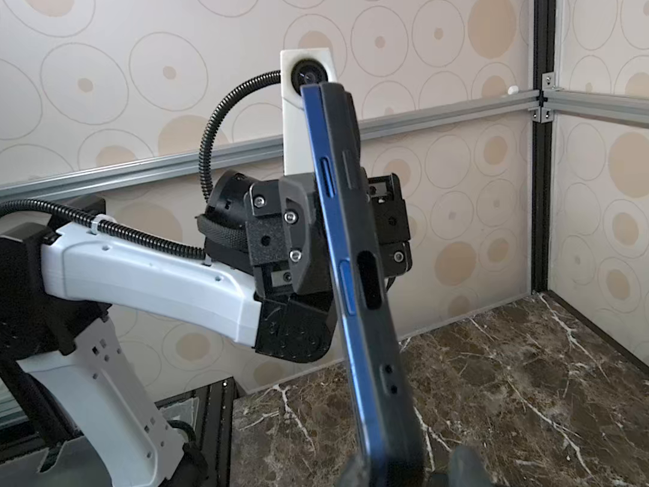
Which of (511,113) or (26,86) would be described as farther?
(511,113)

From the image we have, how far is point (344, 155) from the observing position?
0.482ft

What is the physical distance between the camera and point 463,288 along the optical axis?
0.907 metres

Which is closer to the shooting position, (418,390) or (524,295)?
(418,390)

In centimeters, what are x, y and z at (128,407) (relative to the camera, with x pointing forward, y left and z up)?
(47.2, 19.3, -15.8)

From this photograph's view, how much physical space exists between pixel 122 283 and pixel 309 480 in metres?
0.418

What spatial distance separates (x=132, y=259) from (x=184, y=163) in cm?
36.6

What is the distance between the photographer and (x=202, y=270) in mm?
369

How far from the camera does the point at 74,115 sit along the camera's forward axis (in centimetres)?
68.5

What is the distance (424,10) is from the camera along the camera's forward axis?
692 mm

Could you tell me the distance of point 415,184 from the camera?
2.623 feet

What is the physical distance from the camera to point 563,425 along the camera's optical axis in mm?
572

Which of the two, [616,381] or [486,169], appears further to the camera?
[486,169]

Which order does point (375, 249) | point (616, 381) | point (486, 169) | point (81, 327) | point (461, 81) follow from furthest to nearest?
point (486, 169)
point (461, 81)
point (616, 381)
point (81, 327)
point (375, 249)

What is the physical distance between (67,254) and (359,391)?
346 millimetres

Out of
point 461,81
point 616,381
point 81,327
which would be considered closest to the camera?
point 81,327

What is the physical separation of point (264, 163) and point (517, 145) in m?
0.522

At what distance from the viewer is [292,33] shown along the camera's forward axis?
68.2 cm

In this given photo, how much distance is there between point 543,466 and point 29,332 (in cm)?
61.3

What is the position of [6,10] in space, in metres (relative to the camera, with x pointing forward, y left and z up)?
(0.633, 0.402, 0.287)

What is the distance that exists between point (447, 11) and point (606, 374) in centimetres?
67.4

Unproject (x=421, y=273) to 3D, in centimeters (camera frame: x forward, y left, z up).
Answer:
(87.3, -22.0, -6.3)

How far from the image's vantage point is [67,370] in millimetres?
430
